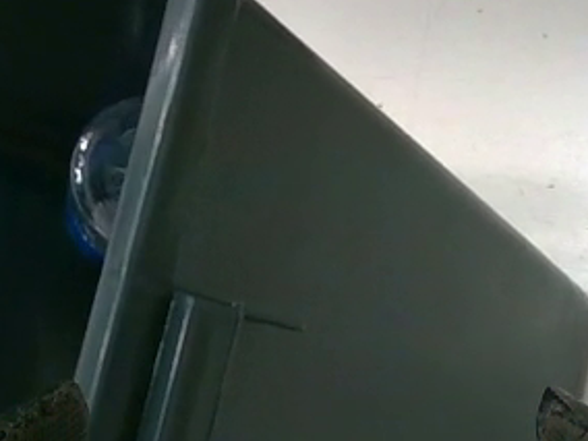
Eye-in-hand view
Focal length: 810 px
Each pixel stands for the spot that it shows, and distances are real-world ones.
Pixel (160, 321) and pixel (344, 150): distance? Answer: 3.4in.
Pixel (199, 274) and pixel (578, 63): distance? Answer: 15.3in.
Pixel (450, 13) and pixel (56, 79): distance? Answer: 12.5in.
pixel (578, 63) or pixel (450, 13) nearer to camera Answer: Pixel (578, 63).
